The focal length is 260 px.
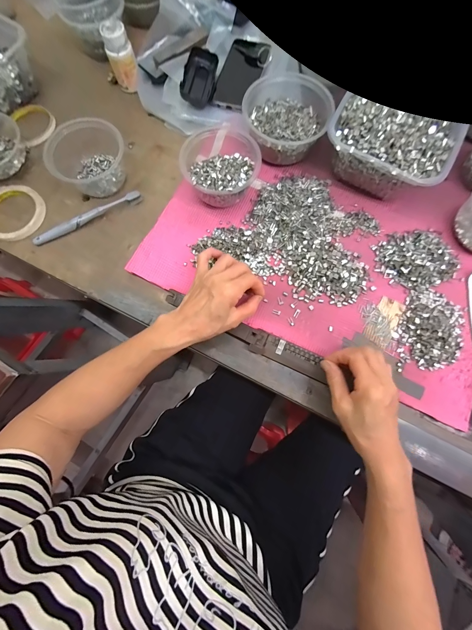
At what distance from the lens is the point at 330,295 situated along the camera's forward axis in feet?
1.258

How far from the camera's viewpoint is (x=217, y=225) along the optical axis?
41.2 centimetres

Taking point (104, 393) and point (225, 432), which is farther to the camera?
point (225, 432)

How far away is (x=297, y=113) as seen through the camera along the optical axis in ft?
1.380

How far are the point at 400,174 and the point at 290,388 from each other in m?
0.337

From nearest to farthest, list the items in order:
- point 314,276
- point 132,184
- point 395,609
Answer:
point 395,609 → point 314,276 → point 132,184

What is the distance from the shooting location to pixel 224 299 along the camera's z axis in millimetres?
308

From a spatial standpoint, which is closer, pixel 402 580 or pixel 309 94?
pixel 402 580

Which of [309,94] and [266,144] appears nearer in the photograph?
[266,144]

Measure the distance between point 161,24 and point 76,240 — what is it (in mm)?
441

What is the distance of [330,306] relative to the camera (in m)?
0.382

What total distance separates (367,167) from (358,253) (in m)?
0.122

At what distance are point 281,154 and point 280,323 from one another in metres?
0.272

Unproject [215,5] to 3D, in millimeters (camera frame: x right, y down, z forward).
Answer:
(-40, -586, 490)

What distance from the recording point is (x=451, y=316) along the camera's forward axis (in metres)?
0.375

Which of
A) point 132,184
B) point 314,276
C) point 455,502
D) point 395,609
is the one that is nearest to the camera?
point 395,609

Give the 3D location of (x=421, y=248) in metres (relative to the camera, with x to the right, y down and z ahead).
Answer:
(0.273, -0.098, 0.380)

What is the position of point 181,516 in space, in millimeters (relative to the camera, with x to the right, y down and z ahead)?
(-60, 223, 286)

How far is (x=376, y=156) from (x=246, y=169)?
0.182m

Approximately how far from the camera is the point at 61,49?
0.547 metres

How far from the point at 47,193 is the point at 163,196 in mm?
196

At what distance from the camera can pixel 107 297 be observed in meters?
0.400

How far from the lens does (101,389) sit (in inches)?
12.14
